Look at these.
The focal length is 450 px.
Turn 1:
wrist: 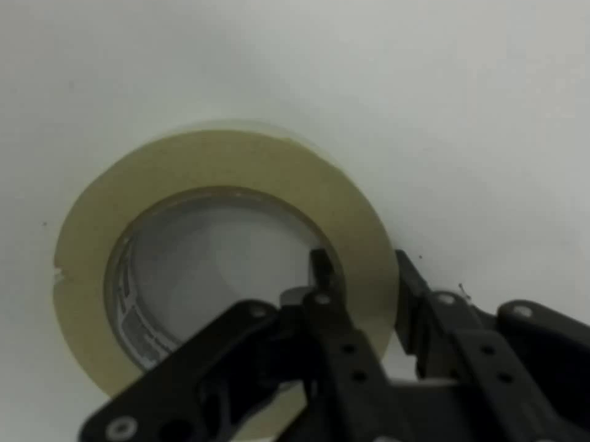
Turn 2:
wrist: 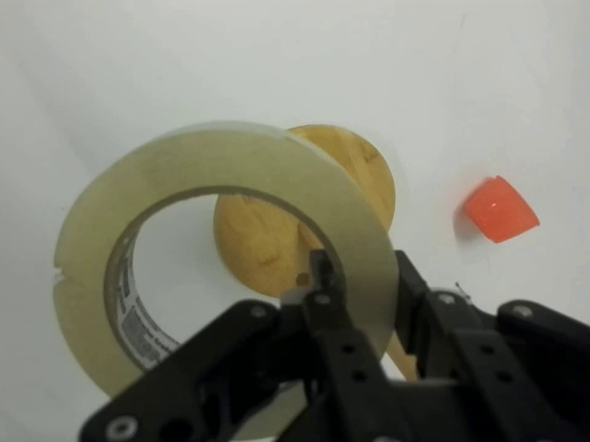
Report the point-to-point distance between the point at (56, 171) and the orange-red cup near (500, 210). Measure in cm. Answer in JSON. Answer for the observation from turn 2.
{"answer_cm": 36.8}
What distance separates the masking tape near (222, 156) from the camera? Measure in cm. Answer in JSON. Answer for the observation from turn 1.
{"answer_cm": 13.4}
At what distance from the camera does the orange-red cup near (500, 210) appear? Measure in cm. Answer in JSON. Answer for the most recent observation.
{"answer_cm": 41.4}
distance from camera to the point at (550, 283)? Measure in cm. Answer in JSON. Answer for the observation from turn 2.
{"answer_cm": 55.2}
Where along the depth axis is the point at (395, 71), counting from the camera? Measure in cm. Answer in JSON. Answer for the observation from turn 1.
{"answer_cm": 15.1}
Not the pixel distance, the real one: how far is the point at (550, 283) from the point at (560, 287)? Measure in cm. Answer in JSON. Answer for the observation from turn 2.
{"answer_cm": 1.9}
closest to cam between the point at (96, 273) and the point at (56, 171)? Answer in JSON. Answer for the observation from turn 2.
{"answer": "point at (96, 273)"}
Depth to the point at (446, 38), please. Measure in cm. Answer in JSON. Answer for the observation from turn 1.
{"answer_cm": 14.9}
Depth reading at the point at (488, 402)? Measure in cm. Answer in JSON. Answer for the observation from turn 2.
{"answer_cm": 8.3}
